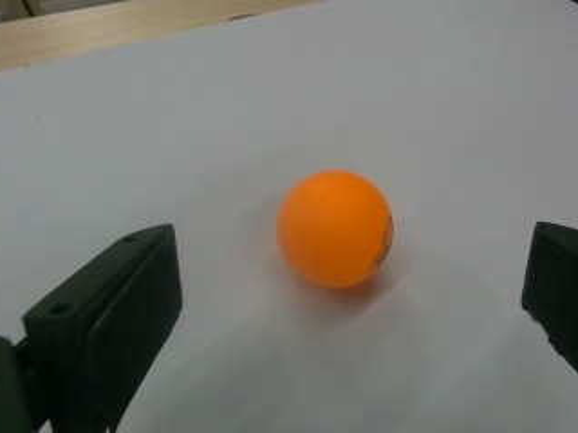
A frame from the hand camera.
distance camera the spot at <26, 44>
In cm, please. It's roughly 26.0 cm from the lens.
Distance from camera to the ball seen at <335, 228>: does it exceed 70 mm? yes
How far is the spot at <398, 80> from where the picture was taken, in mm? Maybe 229 mm.
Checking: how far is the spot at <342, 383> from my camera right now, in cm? About 12.3 cm.
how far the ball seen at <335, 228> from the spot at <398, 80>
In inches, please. Around 5.8 in.
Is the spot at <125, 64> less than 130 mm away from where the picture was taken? no
